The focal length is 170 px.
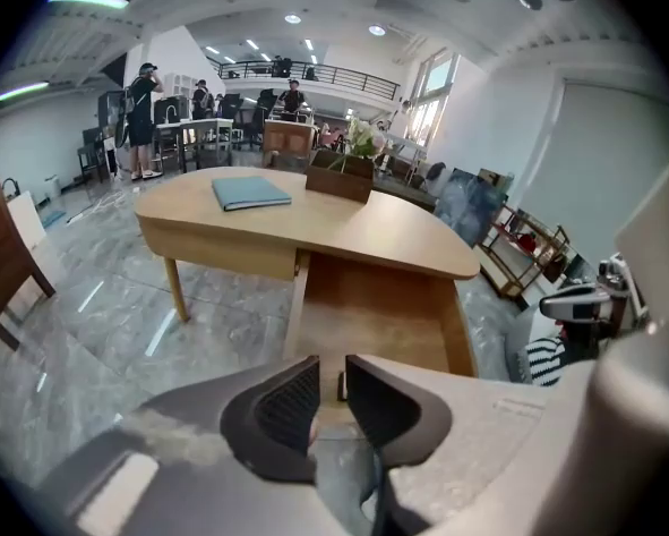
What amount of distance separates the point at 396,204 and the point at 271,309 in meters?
0.629

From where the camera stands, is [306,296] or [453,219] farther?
[453,219]

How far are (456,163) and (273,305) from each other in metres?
3.180

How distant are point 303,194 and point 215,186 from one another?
0.753 feet

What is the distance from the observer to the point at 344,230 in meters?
0.319

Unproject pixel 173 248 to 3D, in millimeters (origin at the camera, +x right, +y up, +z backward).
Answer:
(-355, 44, -291)

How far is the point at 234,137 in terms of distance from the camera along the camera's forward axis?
230.5 centimetres

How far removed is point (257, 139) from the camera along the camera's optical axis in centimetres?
238.5

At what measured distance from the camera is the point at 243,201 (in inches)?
11.96

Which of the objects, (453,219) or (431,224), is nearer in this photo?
(431,224)

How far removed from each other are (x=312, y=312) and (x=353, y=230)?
6.89 inches

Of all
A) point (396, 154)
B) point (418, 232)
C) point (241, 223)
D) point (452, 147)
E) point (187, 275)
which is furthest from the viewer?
point (396, 154)

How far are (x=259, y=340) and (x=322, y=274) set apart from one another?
1.236 ft

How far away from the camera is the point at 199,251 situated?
0.293m

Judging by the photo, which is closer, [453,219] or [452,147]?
[453,219]

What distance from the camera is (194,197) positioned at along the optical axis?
1.019 ft

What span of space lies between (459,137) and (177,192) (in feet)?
11.618

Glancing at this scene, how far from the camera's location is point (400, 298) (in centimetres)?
37.3

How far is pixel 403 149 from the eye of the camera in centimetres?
267.3

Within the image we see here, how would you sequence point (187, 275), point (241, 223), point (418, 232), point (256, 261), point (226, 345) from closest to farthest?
point (241, 223)
point (256, 261)
point (418, 232)
point (226, 345)
point (187, 275)

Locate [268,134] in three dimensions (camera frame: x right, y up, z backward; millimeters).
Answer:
(-776, 1618, -1674)

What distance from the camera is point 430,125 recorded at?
2.941 metres

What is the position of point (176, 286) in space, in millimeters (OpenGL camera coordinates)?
(-502, -56, -421)
